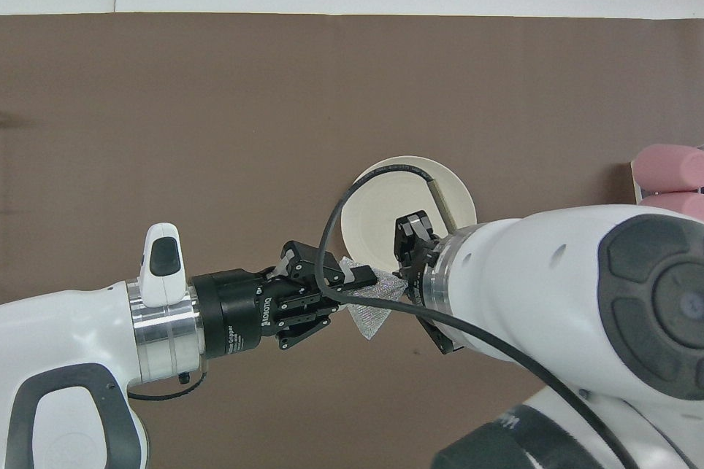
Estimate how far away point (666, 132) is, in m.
0.880
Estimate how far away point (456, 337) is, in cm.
32.3
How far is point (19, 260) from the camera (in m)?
0.848
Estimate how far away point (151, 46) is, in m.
0.892
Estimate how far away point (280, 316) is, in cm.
47.2
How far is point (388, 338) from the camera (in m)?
0.839
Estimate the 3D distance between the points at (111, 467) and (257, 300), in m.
0.160
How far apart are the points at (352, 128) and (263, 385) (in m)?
0.466
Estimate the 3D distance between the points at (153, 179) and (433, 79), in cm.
52.2
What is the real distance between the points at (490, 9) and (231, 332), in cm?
78.1
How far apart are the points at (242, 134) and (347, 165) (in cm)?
19.3
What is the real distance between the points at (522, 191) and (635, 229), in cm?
70.6
